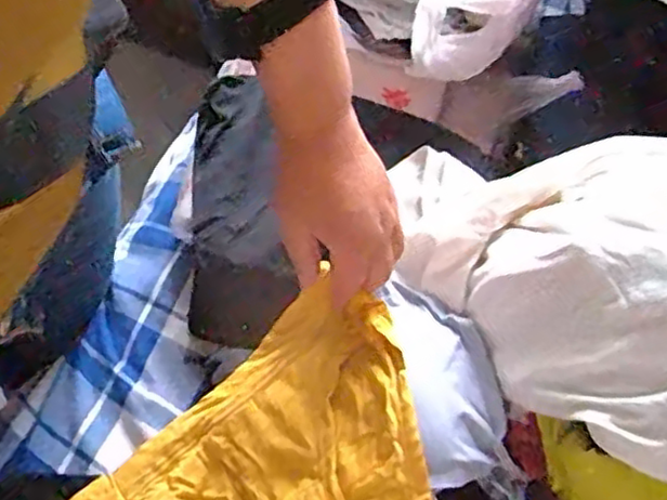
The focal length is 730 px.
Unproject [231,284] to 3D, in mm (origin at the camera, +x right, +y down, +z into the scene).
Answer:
(-85, 28, 595)

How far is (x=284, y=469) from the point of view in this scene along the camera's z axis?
0.506m

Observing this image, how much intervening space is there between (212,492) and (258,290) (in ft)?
0.521

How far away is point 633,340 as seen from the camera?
449 millimetres

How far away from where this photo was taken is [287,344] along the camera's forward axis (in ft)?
1.748

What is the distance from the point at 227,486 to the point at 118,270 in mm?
231

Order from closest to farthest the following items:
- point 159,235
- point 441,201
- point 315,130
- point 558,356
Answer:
point 315,130, point 558,356, point 441,201, point 159,235

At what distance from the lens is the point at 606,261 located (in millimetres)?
453

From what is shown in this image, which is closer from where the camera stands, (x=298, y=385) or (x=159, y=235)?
(x=298, y=385)

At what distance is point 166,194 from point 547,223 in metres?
0.373

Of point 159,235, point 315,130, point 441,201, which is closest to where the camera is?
point 315,130

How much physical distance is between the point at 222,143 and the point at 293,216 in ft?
0.536

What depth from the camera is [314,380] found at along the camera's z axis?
51.5cm

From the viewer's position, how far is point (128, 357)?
2.006ft

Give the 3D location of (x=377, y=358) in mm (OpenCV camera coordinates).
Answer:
(28, 73, 498)

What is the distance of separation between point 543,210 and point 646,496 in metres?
0.196

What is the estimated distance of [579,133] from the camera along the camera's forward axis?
27.90 inches

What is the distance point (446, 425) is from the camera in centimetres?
49.6

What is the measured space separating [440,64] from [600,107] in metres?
0.176

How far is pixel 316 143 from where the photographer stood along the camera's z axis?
1.419 feet

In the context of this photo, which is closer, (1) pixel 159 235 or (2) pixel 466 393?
(2) pixel 466 393

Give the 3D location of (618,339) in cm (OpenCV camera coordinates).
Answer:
(17.0, 5.3, 45.3)

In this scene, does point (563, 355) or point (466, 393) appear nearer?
point (563, 355)
